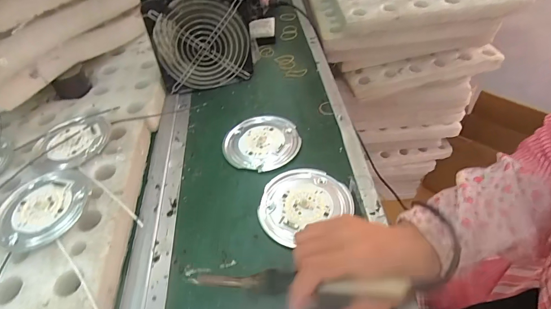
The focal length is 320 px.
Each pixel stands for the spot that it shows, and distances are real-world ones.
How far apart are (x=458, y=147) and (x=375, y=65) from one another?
19.45 inches

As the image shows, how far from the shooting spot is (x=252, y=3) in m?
0.687

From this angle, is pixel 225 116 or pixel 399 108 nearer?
pixel 225 116

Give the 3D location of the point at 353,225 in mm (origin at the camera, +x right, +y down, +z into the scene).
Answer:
(66, 61, 269)

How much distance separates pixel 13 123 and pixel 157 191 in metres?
0.282

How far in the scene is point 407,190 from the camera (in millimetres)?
1230

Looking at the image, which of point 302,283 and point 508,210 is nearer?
point 302,283

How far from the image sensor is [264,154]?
43.0 centimetres

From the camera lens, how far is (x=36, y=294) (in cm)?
28.7

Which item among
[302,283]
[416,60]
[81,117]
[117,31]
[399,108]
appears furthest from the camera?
[399,108]

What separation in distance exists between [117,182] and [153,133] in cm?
13.1

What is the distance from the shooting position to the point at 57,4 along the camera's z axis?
0.493 meters

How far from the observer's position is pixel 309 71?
565mm

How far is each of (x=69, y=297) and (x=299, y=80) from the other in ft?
1.455

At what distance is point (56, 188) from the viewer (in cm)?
36.2

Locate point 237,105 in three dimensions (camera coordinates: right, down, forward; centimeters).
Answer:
(-6.2, -7.8, 51.4)

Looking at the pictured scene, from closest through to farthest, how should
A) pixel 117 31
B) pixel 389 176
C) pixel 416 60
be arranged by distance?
pixel 117 31, pixel 416 60, pixel 389 176

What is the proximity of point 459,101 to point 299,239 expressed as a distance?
0.800m

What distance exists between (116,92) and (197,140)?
174mm

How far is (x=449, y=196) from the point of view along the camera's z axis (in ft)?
1.043

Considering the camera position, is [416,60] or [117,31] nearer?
[117,31]

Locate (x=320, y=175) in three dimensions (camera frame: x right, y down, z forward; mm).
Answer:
(57, 27, 397)

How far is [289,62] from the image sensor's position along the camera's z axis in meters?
0.590
